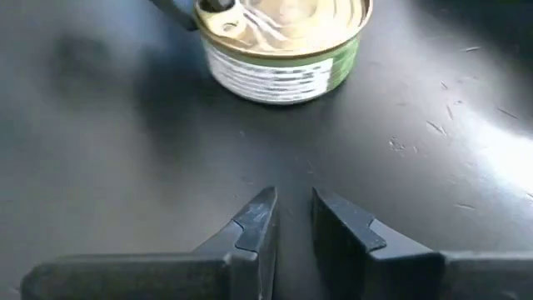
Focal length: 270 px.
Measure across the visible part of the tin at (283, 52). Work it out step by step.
Physical size: about 7.3 cm
Edges: (205, 52), (356, 52)
Size in the image = 356 - 205 = 151 px
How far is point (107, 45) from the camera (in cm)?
16.2
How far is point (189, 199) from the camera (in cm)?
11.2
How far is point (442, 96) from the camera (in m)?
0.138
